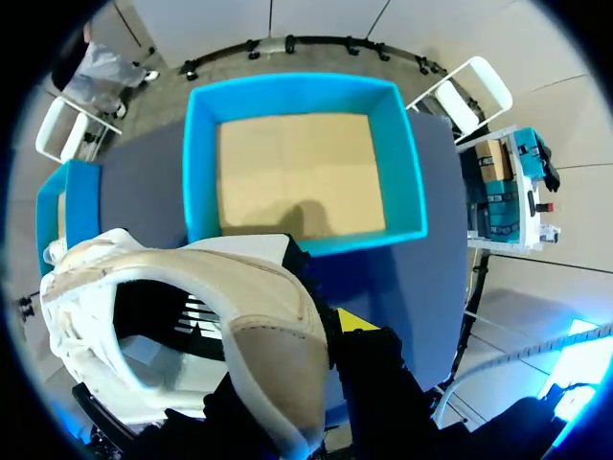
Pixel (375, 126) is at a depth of forty centimetres.
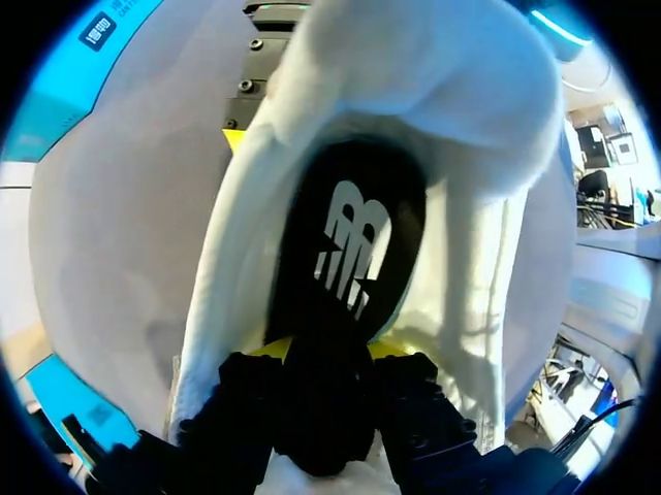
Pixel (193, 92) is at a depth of eleven centimetres.
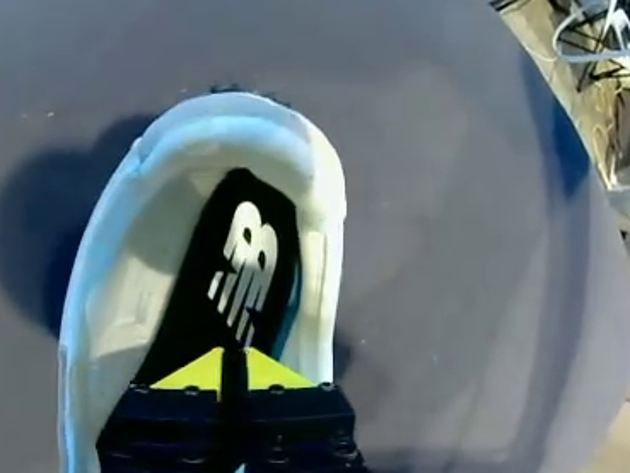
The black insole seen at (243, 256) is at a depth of fourteen centimetres.
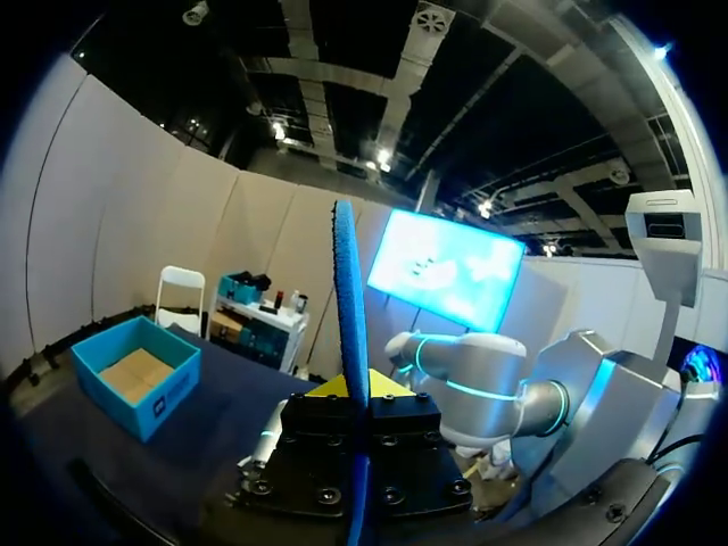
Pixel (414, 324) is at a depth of two hundred thirteen centimetres.
